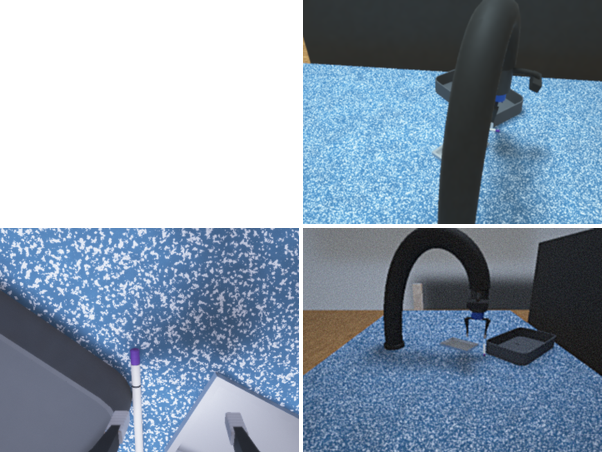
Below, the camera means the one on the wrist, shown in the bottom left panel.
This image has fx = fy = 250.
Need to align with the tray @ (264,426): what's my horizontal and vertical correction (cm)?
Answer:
Right 8.4 centimeters and down 5.7 centimeters.
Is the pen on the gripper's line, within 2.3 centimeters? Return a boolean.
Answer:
False
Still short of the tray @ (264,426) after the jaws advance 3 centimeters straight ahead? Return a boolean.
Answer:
True
